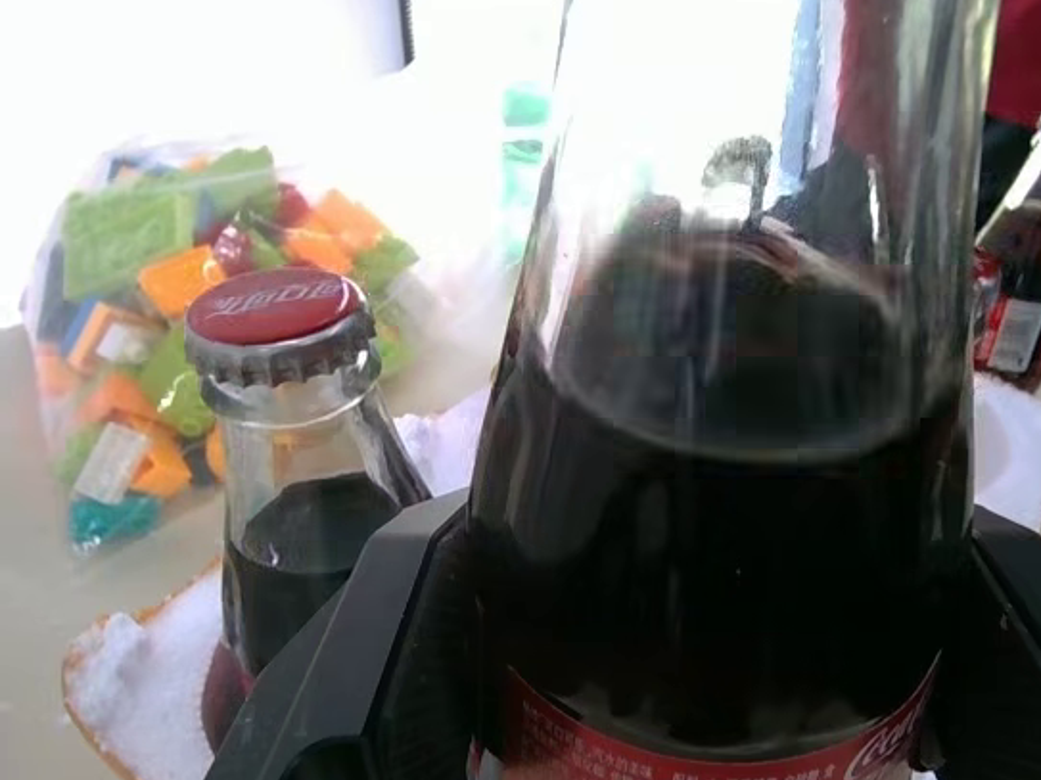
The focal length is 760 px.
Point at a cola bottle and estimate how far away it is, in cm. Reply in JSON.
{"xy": [721, 495], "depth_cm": 6.2}
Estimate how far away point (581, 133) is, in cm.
6.7
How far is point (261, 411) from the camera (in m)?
0.132
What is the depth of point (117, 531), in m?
0.339
